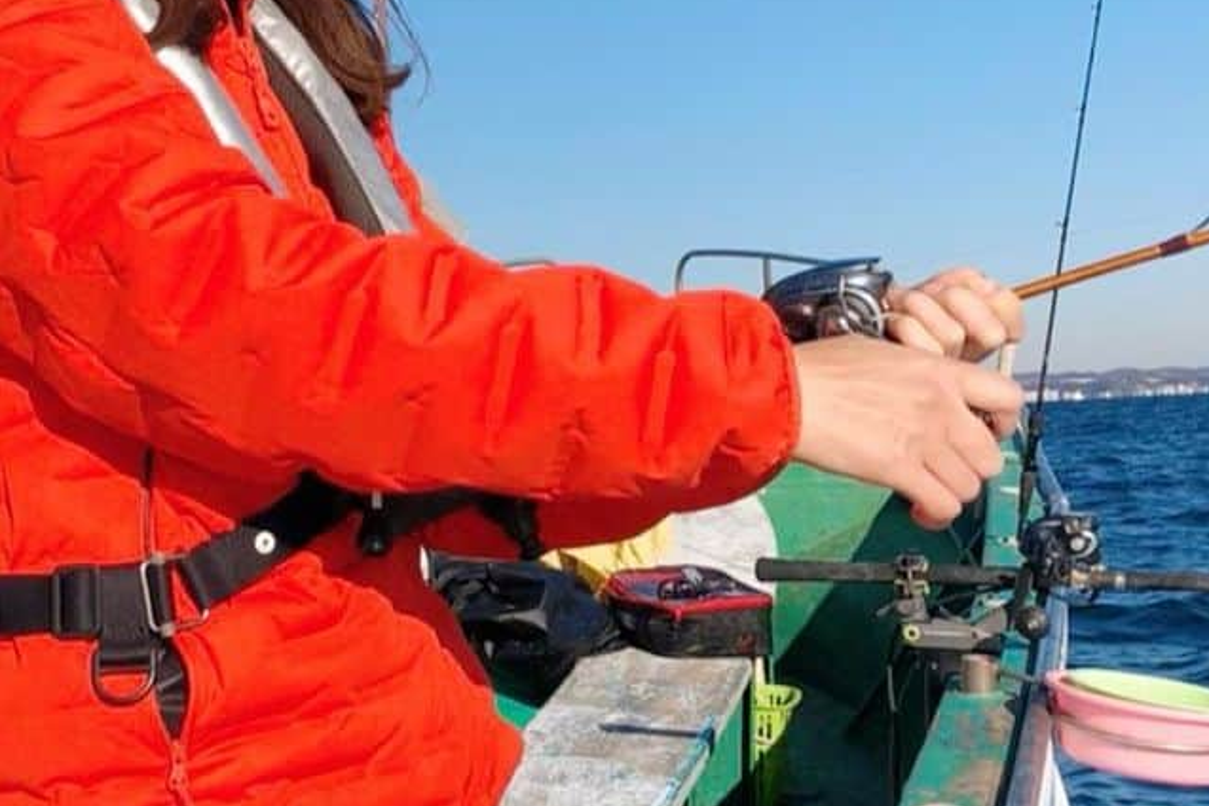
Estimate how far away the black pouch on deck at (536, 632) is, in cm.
376.8
